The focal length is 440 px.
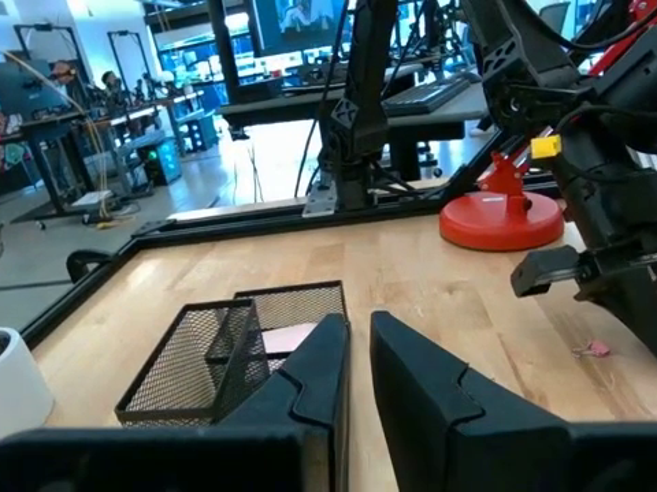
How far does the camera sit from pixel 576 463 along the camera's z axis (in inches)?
1.40

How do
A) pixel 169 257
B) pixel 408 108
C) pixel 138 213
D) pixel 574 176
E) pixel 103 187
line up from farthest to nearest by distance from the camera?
pixel 103 187 > pixel 138 213 > pixel 408 108 > pixel 169 257 > pixel 574 176

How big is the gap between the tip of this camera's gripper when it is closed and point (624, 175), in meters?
0.301

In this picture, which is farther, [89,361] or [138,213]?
[138,213]

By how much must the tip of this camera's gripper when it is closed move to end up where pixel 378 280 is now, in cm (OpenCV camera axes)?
(4.9, 1.9, 38.8)

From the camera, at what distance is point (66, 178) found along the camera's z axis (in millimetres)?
3879

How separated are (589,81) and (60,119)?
4.195 metres

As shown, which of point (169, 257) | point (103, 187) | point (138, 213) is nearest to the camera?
point (169, 257)

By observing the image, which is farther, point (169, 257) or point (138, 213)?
point (138, 213)

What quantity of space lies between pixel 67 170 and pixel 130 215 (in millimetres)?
884

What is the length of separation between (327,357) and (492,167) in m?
0.513

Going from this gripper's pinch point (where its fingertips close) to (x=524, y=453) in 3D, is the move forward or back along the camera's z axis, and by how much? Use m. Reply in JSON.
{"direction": "back", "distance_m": 0.068}

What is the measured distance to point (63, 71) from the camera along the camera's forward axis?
12.481 ft

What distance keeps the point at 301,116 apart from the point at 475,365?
0.957 metres

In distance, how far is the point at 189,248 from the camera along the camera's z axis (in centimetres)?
68.1

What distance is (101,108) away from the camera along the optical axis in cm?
400.0

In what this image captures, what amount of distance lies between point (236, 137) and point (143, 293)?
2.951 ft

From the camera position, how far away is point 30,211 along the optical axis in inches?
171.66

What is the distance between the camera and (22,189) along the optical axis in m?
4.778

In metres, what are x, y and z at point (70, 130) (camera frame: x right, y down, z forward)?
(-2.242, -1.004, 3.748)

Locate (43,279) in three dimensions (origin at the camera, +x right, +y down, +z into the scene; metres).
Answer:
(-1.924, 0.226, 2.891)

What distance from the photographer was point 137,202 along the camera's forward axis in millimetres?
3891

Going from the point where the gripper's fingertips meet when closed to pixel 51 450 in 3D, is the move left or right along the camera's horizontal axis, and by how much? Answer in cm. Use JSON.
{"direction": "left", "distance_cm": 2.8}

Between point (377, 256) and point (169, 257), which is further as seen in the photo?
point (169, 257)

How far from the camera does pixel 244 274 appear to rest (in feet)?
1.864

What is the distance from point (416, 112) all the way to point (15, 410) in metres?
0.929

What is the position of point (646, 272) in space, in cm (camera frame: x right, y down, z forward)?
(22.2, 1.9, 31.5)
